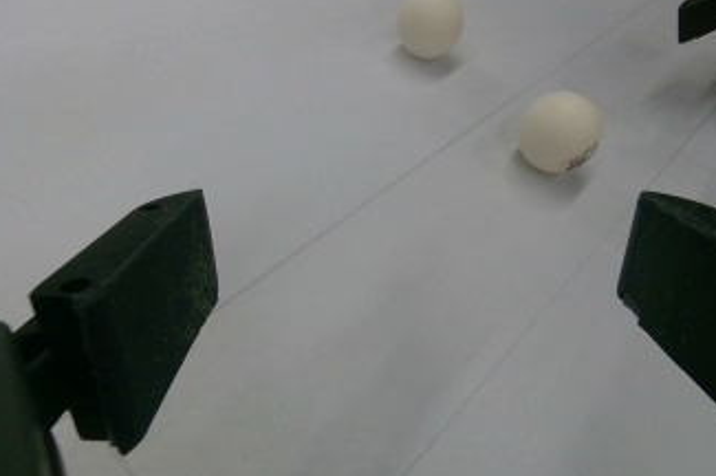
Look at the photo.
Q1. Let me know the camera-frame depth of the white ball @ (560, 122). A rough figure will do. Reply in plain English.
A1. I'd say 22 cm.

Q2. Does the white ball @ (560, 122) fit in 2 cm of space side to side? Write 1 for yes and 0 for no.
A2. 0

